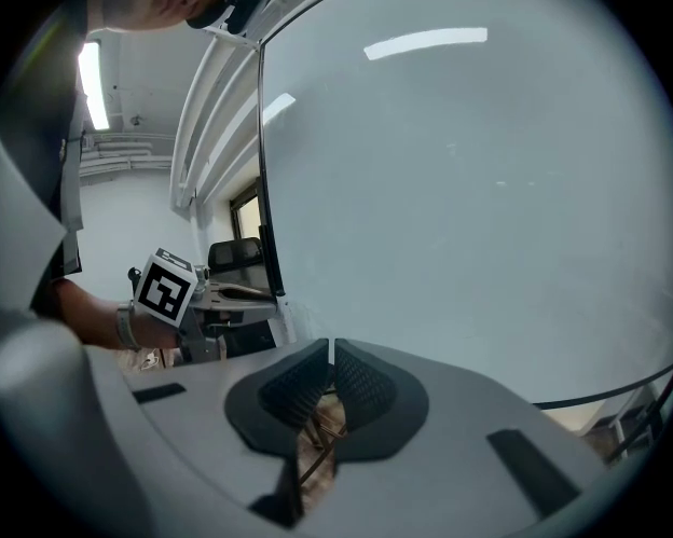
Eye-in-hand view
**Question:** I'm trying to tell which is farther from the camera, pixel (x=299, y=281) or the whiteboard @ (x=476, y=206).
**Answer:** Pixel (x=299, y=281)

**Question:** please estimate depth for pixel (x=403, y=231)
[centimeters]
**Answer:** 18.7cm

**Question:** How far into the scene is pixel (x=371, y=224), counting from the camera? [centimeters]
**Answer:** 20.8cm

